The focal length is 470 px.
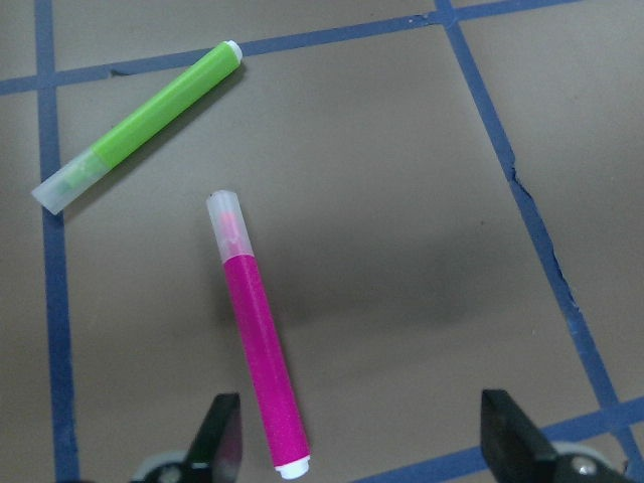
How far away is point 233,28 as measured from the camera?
0.282 metres

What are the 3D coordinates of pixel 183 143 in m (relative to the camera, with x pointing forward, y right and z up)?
(0.253, -0.076, 0.053)

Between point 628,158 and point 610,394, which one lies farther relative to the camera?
point 628,158

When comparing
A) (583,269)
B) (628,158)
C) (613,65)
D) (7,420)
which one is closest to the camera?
(7,420)

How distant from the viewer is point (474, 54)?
0.281 meters

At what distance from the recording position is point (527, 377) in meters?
0.217

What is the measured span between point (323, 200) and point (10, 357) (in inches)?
6.45

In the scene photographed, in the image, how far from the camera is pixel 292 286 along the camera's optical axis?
228 mm

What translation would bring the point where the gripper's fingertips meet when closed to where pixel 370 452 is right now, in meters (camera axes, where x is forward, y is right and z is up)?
(0.043, 0.009, -0.034)

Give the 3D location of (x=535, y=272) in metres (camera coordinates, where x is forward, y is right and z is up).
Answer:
(0.235, 0.106, -0.015)

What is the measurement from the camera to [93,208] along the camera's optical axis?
23.8 cm

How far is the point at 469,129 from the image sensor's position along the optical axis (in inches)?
10.34

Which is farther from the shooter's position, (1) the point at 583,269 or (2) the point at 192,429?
(1) the point at 583,269

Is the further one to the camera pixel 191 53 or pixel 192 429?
pixel 191 53

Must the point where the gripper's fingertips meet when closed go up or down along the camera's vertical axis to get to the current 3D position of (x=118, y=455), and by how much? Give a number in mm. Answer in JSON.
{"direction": "down", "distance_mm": 34}

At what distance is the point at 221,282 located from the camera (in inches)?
8.96

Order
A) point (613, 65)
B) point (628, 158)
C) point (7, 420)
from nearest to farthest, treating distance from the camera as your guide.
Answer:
point (7, 420)
point (628, 158)
point (613, 65)

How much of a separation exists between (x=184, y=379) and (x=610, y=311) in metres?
0.206

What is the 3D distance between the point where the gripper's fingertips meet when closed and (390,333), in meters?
0.066

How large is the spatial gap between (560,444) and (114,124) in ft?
0.896

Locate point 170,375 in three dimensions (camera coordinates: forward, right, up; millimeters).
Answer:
(212, -69, -61)

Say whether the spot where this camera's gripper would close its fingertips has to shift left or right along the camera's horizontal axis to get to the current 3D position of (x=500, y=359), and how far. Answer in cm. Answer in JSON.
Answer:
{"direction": "right", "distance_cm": 7.1}

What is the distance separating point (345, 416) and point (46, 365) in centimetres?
13.7

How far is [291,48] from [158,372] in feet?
0.636

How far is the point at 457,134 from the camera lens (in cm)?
26.1

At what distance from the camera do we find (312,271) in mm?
231

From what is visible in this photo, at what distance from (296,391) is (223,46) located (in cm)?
18.6
